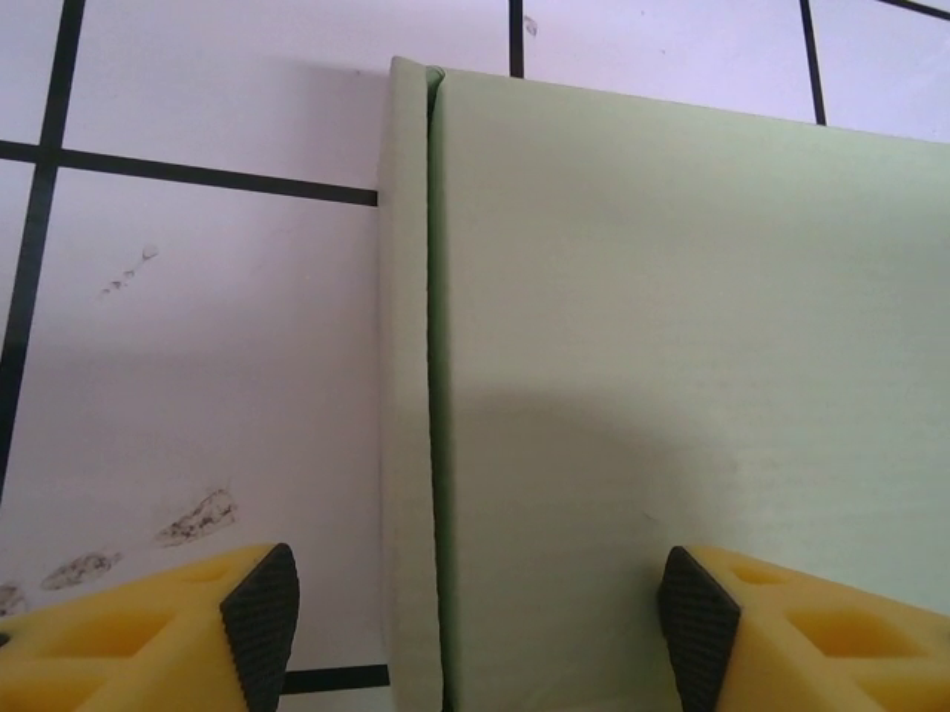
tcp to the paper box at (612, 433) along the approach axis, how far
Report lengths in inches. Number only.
0.5
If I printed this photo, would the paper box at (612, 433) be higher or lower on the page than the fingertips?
higher
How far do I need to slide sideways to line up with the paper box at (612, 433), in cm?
right by 2.1
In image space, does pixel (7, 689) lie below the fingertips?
yes
